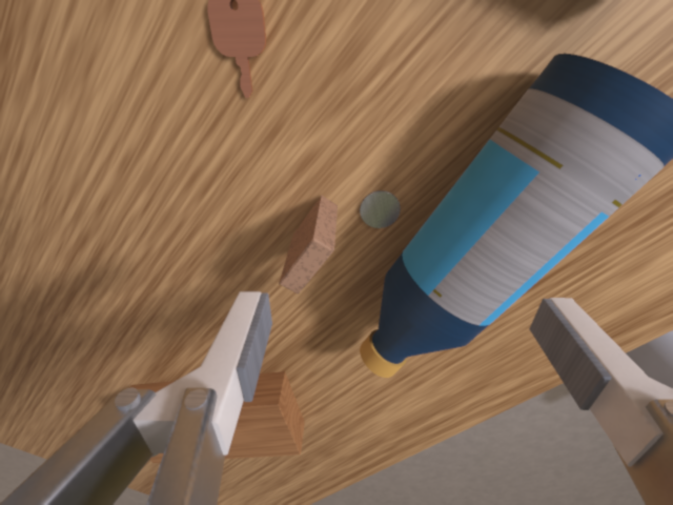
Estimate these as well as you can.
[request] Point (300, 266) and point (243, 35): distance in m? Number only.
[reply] 0.114
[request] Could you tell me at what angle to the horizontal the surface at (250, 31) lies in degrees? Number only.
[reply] 0
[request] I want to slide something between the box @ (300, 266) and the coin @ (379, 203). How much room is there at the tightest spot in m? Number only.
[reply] 0.014
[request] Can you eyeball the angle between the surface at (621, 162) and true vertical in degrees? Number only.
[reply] 87
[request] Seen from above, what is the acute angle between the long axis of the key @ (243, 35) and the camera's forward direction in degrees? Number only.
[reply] 3
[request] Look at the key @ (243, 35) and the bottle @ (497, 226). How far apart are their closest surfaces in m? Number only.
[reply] 0.115
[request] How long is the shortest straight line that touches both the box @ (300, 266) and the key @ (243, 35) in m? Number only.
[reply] 0.065
